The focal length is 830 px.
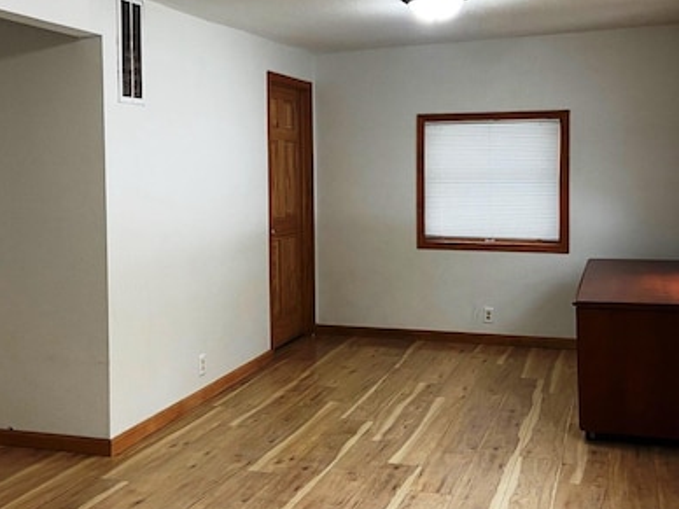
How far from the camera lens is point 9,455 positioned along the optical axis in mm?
4312

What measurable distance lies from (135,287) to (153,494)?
1.14 m

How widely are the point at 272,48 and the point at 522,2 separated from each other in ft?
6.73

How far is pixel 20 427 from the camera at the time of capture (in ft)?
14.5

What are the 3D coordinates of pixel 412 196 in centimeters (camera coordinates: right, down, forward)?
(59, -47, 671)

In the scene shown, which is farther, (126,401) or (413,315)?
(413,315)

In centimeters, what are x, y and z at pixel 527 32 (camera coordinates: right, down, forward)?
(137, -162, 596)

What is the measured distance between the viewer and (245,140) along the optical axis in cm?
573

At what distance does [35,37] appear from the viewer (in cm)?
414

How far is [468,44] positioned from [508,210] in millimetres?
1335

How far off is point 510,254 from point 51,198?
3.59 metres

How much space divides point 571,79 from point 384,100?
4.82ft

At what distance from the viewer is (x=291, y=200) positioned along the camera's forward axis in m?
6.58

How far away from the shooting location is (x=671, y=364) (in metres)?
4.25

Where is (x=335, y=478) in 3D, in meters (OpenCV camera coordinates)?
(-0.02, 1.04, 3.94)

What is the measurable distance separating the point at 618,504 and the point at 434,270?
3240mm

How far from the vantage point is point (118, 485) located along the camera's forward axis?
3887 mm

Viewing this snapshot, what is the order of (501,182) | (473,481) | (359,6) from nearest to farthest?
(473,481)
(359,6)
(501,182)

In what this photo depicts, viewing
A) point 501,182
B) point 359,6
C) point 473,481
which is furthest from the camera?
point 501,182

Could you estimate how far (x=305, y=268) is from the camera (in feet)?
22.6

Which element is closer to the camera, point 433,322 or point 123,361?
point 123,361

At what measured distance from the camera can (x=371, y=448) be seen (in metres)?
4.35
